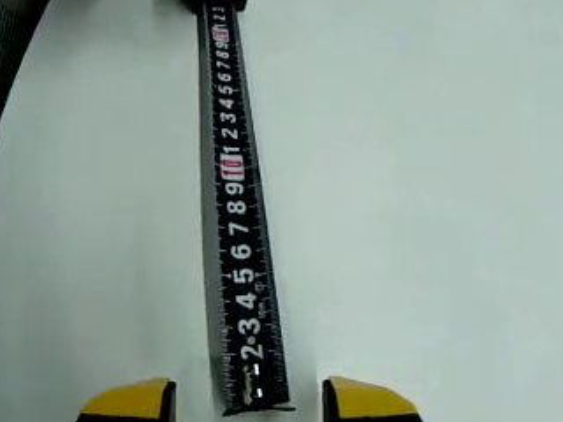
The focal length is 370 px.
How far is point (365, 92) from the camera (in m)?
0.205
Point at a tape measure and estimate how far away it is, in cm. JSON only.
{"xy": [243, 319], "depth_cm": 13.3}
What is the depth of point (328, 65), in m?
0.213
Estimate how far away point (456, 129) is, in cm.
19.7
